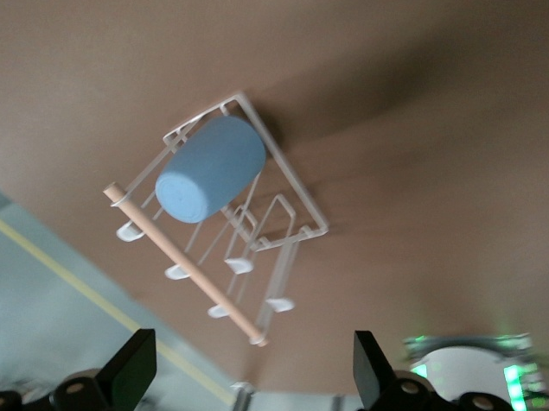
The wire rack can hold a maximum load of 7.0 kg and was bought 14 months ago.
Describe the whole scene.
A white wire rack with a wooden bar along one side sits on a plain brown surface, with a light-blue cup lying on it. Black gripper fingers reach in from the bottom edge, and a round white object with glowing green lights is at the lower right. A pale blue-grey area with a yellow line fills the lower left.

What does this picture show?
It shows a light-blue cup resting on its side on a white wire rack, seen from above a robot gripper's dark fingers.

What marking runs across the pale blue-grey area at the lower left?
A straight yellow line.

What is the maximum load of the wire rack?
The wire rack can hold a maximum load of 7.0 kg.

What's the camera's distance to the light-blue cup at 209,170?
299mm

What's the range from the camera to the point at 505,23?
267mm

